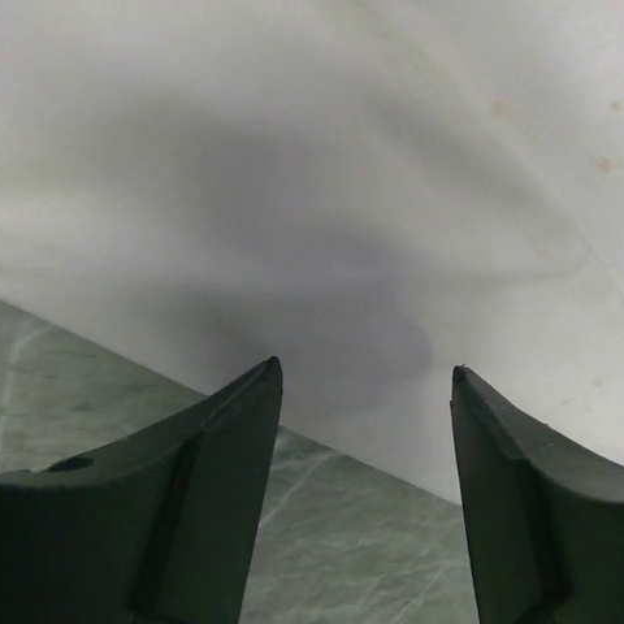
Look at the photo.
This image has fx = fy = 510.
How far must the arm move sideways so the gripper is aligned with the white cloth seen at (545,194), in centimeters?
right by 5.9 cm
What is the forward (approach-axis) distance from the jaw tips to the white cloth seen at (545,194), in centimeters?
~6.1 cm
